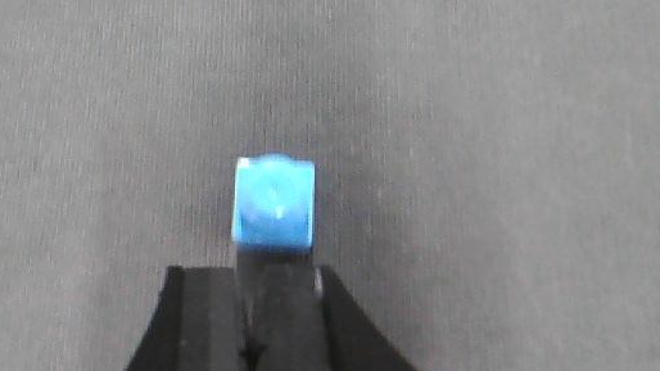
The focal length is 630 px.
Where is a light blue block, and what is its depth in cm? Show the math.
Pixel: (272, 213)
Edges: (271, 249), (275, 154)
Size in pixels = √((275 - 271)² + (249 - 154)²) = 95 px
True size ≈ 3.8 cm
Distance = focal length · true size / size in pixels = 630 · 3.8 / 95 = 25.2 cm
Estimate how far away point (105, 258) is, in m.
0.28
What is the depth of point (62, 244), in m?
0.28
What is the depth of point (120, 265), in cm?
27.9
